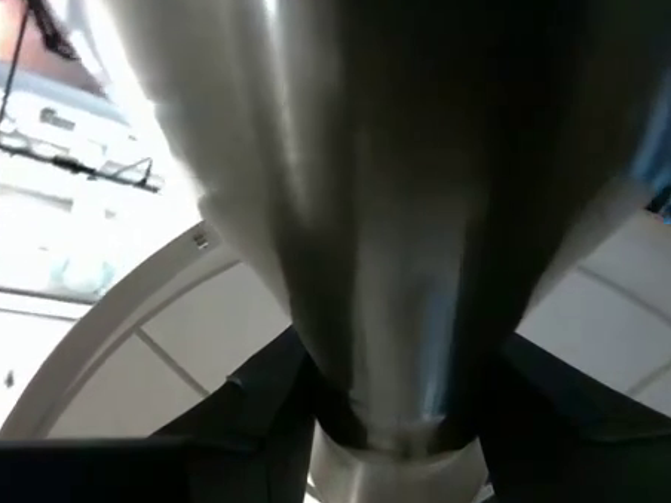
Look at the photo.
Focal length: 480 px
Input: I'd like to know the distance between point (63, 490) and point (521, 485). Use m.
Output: Best guess: 0.063m.
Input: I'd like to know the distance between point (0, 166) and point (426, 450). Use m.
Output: Best guess: 3.620m.
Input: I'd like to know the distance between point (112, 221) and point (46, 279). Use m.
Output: Best guess: 0.561m.
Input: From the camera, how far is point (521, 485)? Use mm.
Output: Somewhere near 72mm.
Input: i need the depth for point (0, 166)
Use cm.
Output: It's roughly 299.4cm from the lens.
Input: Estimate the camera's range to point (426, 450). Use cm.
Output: The camera is 8.4cm from point (426, 450).
